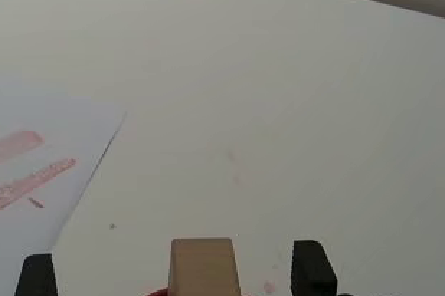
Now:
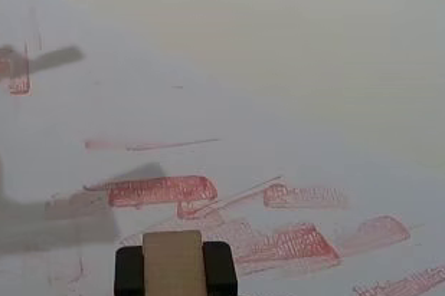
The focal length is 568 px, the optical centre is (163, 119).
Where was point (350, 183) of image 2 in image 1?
out of view
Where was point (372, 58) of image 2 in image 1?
[29, 10]
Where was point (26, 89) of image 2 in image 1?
out of view
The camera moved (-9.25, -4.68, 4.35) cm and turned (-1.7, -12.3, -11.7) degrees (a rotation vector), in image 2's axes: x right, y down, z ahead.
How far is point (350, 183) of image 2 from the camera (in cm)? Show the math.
Match in image 1: out of view, so can't triangulate
Depth: about 22.5 cm
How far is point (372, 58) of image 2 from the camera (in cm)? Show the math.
Match in image 1: (29, 10)
Lens distortion: small
Without the rotation = (29, 10) rotated by (1.7, 12.3, 11.7) degrees = (178, -17)
Parallax in x = 178 - 372 = -194 px
Pixels from centre = 178 - 163 = 15 px
Depth = (focal length * move right - pixels from centre * move ahead) / parallax = (568 * (-9.25) - 15 * 4.35) / (-194) = (-5254 - 65.25) / (-194) = -5319.25 / (-194) = 27.4 cm
